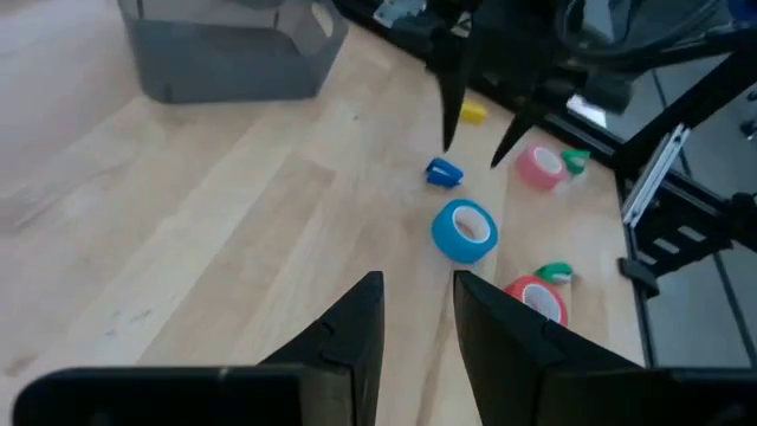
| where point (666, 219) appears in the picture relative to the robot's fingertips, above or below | above |
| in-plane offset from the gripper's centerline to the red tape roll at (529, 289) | right: 0.128 m; down: 0.130 m |
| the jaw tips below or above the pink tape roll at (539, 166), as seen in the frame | below |
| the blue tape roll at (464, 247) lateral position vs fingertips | right: 0.067 m |
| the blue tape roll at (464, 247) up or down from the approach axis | down |
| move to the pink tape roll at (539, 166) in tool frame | right: 0.188 m; down: 0.048 m; forward: 0.378 m |
